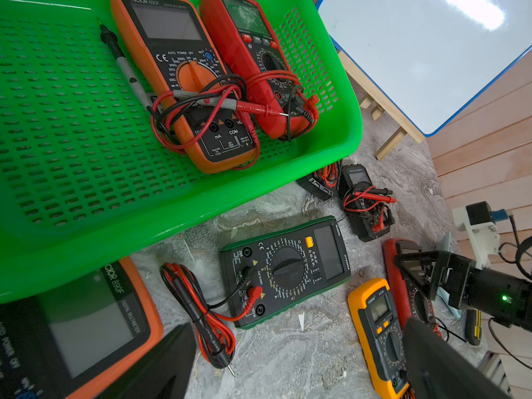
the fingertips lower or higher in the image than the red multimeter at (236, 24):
lower
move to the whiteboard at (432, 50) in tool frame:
20 cm right, then 13 cm up, then 33 cm forward
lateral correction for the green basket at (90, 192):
17 cm left
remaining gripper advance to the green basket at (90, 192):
11 cm
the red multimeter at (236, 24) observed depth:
25 cm
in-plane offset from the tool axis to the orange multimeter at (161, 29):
13 cm left, then 13 cm up
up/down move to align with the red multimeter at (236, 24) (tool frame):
14 cm up
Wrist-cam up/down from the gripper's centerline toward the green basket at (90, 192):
up
